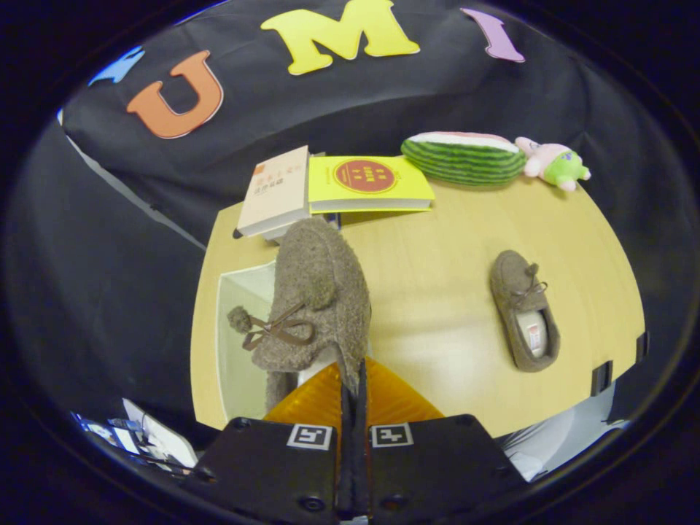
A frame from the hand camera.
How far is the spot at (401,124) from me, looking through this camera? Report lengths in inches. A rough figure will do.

Roughly 23 in from the viewpoint.

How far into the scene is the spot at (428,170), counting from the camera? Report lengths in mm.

505 mm, roughly.

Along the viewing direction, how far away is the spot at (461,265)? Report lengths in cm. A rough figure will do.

About 42 cm from the camera.

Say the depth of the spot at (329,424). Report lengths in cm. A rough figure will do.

7 cm, roughly.

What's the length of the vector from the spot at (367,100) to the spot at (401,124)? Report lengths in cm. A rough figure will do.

roughly 13 cm

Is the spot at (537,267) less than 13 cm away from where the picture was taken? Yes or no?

no

